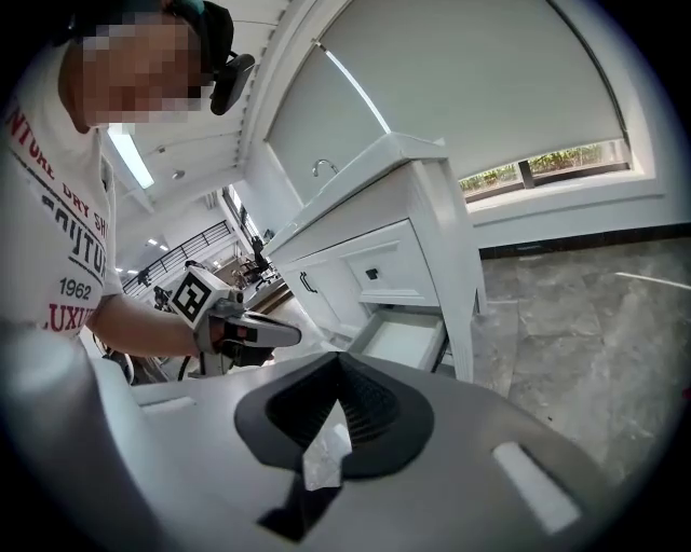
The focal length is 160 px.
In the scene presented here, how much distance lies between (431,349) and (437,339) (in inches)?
1.71

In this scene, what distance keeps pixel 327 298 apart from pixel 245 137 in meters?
3.199

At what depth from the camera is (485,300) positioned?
665 millimetres

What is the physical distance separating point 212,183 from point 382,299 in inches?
157.32

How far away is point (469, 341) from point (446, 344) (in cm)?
6.7

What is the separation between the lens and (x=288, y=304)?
2.587 m

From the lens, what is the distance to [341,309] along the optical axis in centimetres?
74.8

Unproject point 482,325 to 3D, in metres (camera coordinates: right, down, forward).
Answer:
(0.688, 0.254, 0.647)

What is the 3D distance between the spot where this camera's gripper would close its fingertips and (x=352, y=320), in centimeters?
65.9

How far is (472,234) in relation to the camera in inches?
22.12

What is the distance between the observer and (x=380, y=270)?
43.2cm

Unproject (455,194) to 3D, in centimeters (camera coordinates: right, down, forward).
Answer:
(38.1, -27.1, 46.1)

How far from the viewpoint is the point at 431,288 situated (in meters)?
0.350

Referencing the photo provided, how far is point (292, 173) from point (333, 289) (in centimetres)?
243.8

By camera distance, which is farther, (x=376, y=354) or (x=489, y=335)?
(x=489, y=335)

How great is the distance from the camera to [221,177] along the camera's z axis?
2675mm

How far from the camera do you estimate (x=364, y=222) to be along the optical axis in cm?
38.4

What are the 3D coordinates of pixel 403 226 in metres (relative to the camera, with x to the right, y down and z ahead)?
(0.122, -0.096, 0.313)

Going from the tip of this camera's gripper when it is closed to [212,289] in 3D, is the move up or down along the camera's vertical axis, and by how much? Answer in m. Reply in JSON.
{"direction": "up", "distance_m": 0.033}

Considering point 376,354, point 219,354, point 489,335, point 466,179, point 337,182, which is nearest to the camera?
point 219,354

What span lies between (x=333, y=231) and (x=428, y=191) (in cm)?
28.8

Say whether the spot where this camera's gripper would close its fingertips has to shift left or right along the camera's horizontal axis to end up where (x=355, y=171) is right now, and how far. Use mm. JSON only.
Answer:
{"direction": "right", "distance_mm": 30}

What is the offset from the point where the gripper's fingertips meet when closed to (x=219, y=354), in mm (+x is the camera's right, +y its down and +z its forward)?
(-174, 65, 85)

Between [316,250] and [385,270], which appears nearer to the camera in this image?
[385,270]

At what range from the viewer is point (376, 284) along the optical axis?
47.7cm

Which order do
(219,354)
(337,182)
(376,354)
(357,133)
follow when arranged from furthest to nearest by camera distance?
1. (357,133)
2. (376,354)
3. (337,182)
4. (219,354)

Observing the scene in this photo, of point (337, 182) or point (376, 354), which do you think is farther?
point (376, 354)
